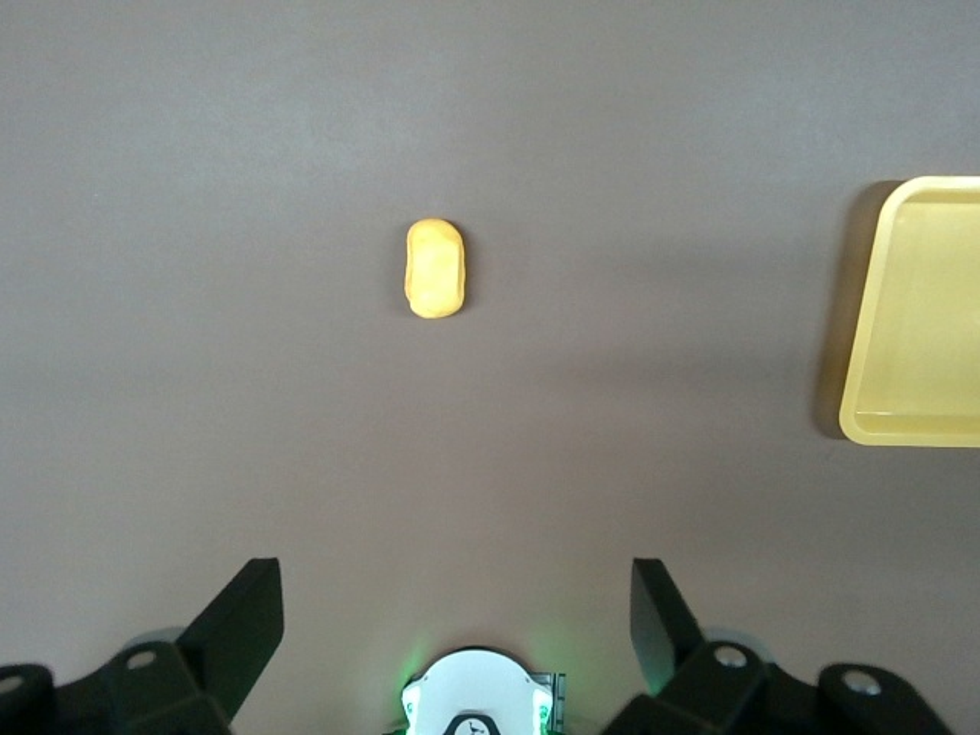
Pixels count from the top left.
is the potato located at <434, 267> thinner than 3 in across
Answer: Yes
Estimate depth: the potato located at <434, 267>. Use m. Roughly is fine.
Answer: 0.54 m
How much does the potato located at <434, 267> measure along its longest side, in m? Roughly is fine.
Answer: 0.09 m
